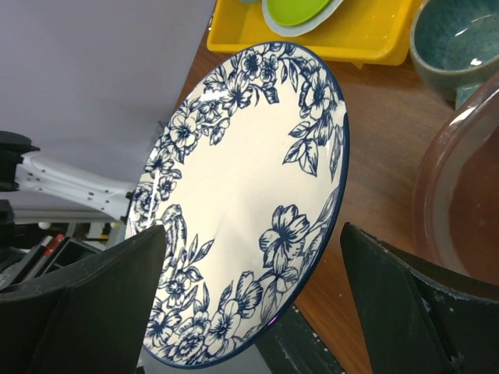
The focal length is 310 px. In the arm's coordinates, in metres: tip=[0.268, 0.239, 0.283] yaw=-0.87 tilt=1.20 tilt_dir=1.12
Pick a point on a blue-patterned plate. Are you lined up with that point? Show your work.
Blue-patterned plate: pixel (243, 181)
Where the gripper would land if lowered straight down: (282, 229)
Gap right in the image ≈ -0.040 m
Gap up in the image ≈ 0.033 m
Image right, in the arm's axes = (cos(yaw), sin(yaw)) = (cos(-0.87), sin(-0.87)) = (0.645, -0.764)
Image up, in the arm's axes = (-sin(yaw), cos(yaw)) = (0.764, 0.645)
Move = gap right × image right + gap up × image up = -0.040 × (0.645, -0.764) + 0.033 × (0.764, 0.645) = (-0.001, 0.052) m
Target = tip + move = (0.268, 0.239) + (-0.001, 0.052) = (0.267, 0.291) m
Distance to move = √((-0.001)² + 0.052²) = 0.052 m
Lined up (within 0.02 m)? 0.052 ≥ 0.02, so no
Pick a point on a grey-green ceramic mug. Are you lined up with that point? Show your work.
Grey-green ceramic mug: pixel (454, 33)
Where the gripper would land if lowered straight down: (282, 229)
Gap right in the image ≈ 0.047 m
Gap up in the image ≈ 0.203 m
Image right, in the arm's axes = (cos(yaw), sin(yaw)) = (cos(-0.87), sin(-0.87)) = (0.645, -0.764)
Image up, in the arm's axes = (-sin(yaw), cos(yaw)) = (0.764, 0.645)
Move = gap right × image right + gap up × image up = 0.047 × (0.645, -0.764) + 0.203 × (0.764, 0.645) = (0.185, 0.095) m
Target = tip + move = (0.268, 0.239) + (0.185, 0.095) = (0.453, 0.334) m
Distance to move = √(0.185² + 0.095²) = 0.208 m
Lined up (within 0.02 m)? 0.208 ≥ 0.02, so no
